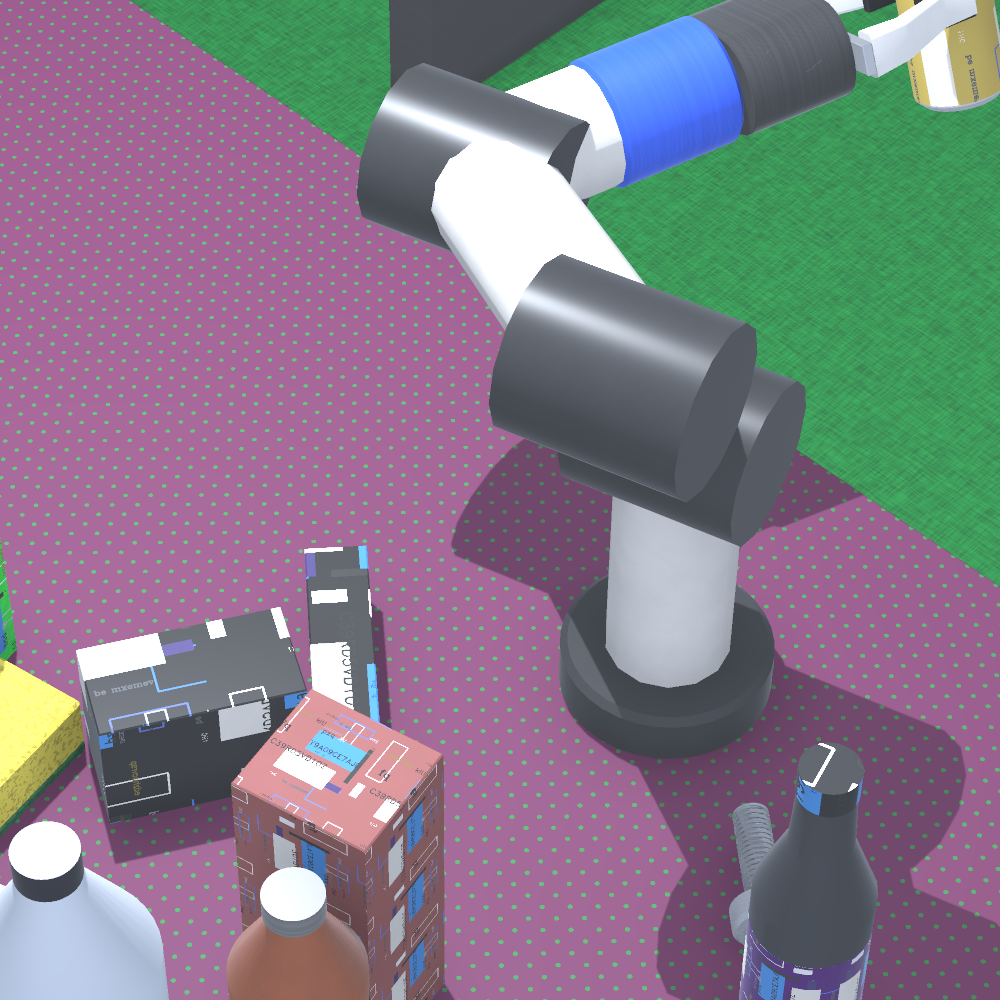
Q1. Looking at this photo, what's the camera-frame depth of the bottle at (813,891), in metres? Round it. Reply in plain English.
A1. The range from the camera to the bottle at (813,891) is 1.6 m.

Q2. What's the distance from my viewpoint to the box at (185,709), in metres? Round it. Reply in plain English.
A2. The box at (185,709) lies at roughly 1.7 m from the camera.

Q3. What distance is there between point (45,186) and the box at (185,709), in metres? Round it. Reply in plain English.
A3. Straight-line distance, point (45,186) to the box at (185,709): 0.5 m.

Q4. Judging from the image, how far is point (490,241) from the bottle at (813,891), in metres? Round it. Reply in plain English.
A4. A straight line from point (490,241) to the bottle at (813,891) would be 0.4 m long.

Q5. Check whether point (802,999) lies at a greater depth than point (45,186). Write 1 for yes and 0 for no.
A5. 0

